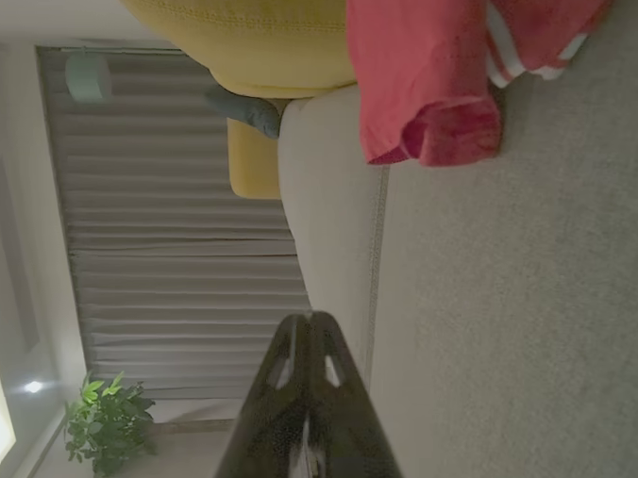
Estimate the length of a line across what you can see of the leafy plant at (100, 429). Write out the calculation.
True size ~ 74.1 cm
Edge pixels: (69, 454), (143, 397)
Size in the image = sqrt((143 - 69)**2 + (454 - 397)**2) = 93 px
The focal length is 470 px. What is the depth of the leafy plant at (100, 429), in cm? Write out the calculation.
Depth = focal length * true size / size in the image = 470 * 74.1 / 93 = 374.5 cm
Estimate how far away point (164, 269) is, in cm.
402.1
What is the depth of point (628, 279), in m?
0.141
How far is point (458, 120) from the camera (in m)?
0.203
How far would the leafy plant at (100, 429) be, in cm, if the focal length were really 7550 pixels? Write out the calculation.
Depth = focal length * true size / size in the image = 7550 * 74.1 / 93 = 6015.6 cm
